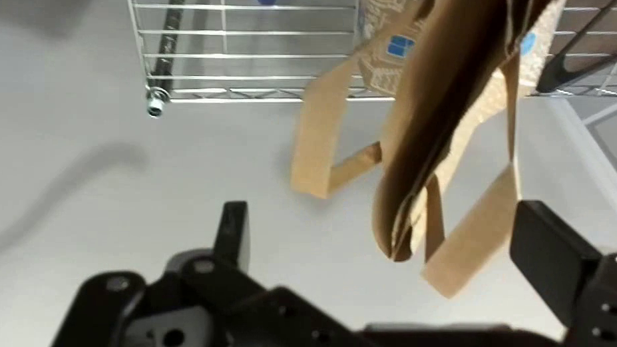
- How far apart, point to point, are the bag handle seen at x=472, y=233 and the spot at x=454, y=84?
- 7.9 cm
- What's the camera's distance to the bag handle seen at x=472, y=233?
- 20.8 cm
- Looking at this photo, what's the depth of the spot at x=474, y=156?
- 85.1 cm
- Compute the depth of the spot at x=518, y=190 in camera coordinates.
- 19.2 cm
